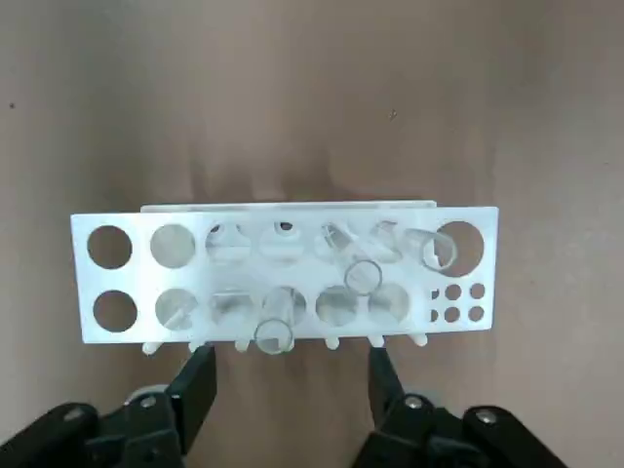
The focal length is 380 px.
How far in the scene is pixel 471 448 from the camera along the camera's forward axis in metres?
0.09

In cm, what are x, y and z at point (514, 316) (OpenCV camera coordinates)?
(16.3, 6.3, 30.7)

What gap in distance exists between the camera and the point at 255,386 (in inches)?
11.99

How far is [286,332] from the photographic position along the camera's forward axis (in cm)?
18.7

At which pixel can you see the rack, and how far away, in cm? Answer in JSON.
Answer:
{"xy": [282, 274], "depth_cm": 19.4}

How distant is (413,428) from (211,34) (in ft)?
0.91

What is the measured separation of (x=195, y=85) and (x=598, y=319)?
0.37 m

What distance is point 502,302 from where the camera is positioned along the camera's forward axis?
0.999 ft

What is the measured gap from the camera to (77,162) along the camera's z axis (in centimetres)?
27.4

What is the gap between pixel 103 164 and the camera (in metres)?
0.28

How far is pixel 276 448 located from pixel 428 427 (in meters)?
0.26

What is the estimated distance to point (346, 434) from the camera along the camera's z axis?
1.031ft

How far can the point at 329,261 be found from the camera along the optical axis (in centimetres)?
19.6

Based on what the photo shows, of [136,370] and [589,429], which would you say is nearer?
[136,370]

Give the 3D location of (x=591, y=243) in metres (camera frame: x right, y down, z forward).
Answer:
(0.223, 0.003, 0.301)

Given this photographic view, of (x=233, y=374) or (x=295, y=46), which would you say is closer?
(x=295, y=46)

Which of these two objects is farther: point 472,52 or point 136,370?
point 136,370

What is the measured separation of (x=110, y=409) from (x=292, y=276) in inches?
8.68
